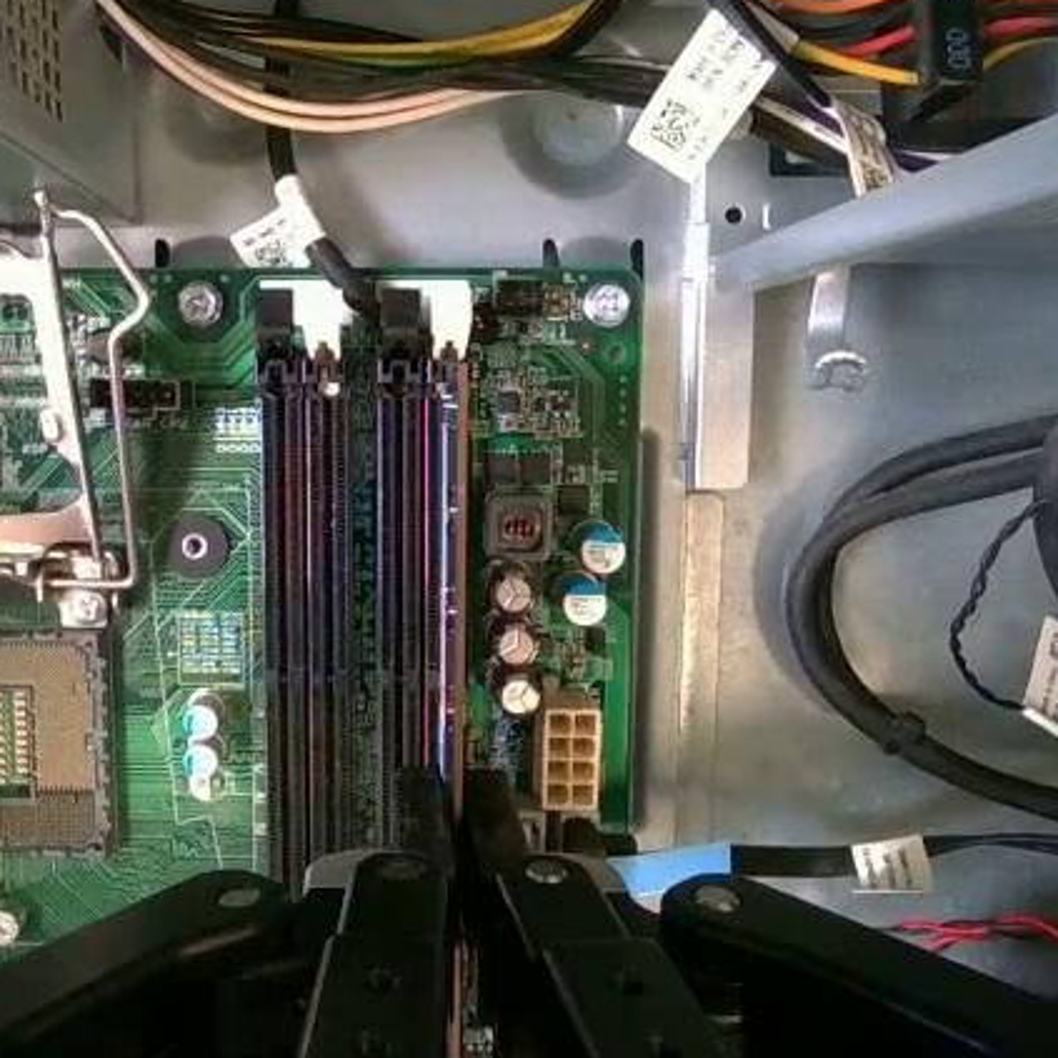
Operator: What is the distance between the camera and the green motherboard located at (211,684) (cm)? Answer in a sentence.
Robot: The estimated depth of the green motherboard located at (211,684) from the camera is 18.3 cm.
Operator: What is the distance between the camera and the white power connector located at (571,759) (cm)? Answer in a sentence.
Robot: The estimated depth of the white power connector located at (571,759) from the camera is 17.2 cm.
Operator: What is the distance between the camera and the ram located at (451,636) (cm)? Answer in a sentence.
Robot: The estimated depth of the ram located at (451,636) from the camera is 16.9 cm.
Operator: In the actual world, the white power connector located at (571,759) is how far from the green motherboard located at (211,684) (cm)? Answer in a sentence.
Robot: The white power connector located at (571,759) and the green motherboard located at (211,684) are 6.7 cm apart.
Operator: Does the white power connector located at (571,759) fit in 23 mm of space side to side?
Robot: Yes
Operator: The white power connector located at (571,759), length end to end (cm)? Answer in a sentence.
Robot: The overall length of the white power connector located at (571,759) works out to 2.2 cm.
